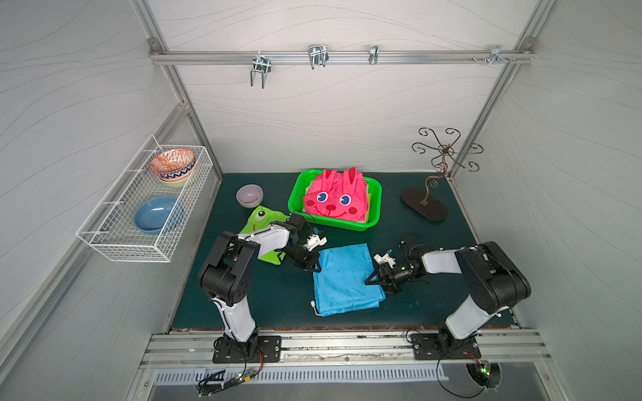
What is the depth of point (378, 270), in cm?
82.5
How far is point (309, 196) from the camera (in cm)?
106.6
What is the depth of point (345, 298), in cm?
83.0
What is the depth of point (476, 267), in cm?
50.2
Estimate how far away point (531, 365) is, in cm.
74.0
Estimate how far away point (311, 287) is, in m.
0.864
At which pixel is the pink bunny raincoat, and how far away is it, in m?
(343, 195), 1.036 m
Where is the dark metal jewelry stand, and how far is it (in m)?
(417, 202), 1.106 m
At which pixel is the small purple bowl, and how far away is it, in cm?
(249, 196), 110.6 cm
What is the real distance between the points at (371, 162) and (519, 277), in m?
0.800
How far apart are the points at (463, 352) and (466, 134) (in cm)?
85.7
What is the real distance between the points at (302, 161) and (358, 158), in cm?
27.8
